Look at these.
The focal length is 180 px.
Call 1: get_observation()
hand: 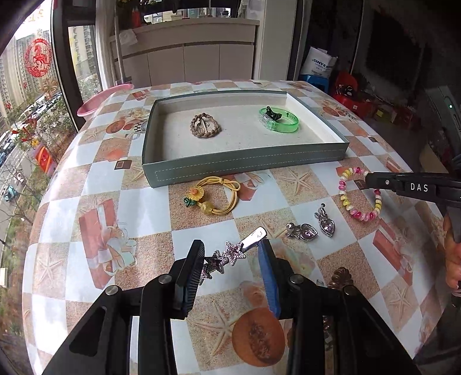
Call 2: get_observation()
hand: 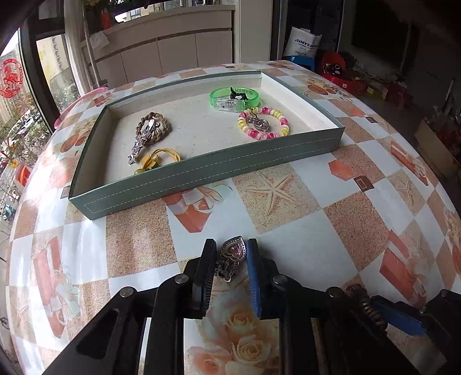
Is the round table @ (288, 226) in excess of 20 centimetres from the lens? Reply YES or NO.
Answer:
NO
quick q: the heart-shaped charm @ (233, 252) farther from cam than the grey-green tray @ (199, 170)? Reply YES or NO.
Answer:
NO
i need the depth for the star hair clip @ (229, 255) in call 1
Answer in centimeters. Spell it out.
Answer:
twelve centimetres
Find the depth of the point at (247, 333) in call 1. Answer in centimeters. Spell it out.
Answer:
eleven centimetres
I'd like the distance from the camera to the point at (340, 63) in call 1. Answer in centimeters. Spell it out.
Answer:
one hundred fifty-one centimetres
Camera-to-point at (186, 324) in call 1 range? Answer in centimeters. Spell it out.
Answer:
eleven centimetres
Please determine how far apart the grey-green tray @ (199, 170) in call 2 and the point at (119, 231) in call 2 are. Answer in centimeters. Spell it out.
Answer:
nine centimetres
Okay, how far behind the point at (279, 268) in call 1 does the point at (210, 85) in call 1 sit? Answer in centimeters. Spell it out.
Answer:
thirty-nine centimetres
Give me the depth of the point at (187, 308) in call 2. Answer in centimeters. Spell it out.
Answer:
six centimetres
